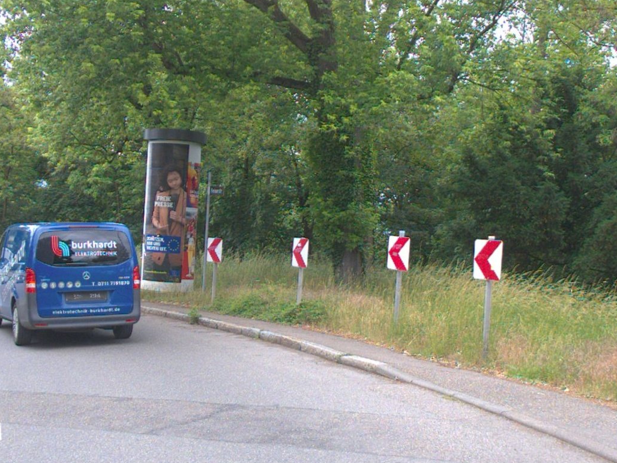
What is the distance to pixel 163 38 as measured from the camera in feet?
73.1

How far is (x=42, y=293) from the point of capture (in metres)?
14.2

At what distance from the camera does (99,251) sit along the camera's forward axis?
1453cm

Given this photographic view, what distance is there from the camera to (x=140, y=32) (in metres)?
18.4

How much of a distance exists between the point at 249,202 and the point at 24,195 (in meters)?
20.4

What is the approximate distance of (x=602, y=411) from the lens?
8.98 metres

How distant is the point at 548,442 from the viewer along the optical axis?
7.65 metres

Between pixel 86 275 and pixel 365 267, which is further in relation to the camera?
pixel 365 267

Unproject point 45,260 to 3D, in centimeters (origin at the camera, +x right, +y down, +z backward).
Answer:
(-387, 41, -1419)

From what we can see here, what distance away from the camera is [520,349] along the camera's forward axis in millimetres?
12218

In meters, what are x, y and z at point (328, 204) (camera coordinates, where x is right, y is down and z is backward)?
(0.46, -0.60, -22.36)

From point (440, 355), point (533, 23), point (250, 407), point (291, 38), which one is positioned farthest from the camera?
point (291, 38)

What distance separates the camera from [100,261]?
1446 centimetres

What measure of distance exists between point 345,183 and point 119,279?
28.9 feet

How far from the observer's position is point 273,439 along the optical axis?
26.1ft

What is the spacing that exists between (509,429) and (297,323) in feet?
30.1

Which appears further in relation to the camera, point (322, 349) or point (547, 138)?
point (547, 138)

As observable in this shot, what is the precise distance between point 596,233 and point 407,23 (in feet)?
17.3

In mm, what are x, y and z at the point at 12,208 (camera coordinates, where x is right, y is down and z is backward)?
(-14841, -1114, -48210)

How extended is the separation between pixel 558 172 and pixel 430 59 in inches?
158

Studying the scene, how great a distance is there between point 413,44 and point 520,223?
461 cm

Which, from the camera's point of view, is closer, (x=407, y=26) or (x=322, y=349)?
(x=322, y=349)

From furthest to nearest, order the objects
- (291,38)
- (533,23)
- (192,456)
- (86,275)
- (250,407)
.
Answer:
(291,38) → (533,23) → (86,275) → (250,407) → (192,456)
